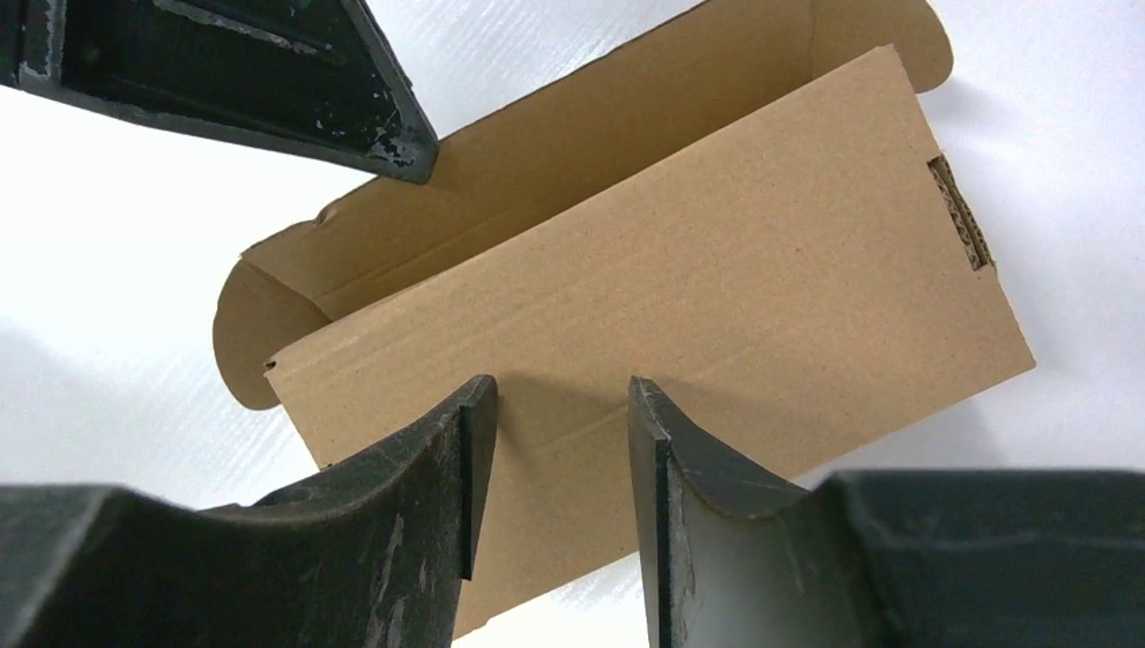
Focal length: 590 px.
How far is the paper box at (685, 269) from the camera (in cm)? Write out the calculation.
Actual size ≈ 18.0 cm
Endpoints: (310, 446), (939, 151)
Size in the image = √((939 − 310)² + (446 − 151)²) = 695 px
Depth = focal length × actual size / size in the image = 590 × 18.0 / 695 = 15.3 cm
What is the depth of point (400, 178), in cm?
15.7
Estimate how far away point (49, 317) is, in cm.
27.4
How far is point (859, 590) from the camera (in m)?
0.03
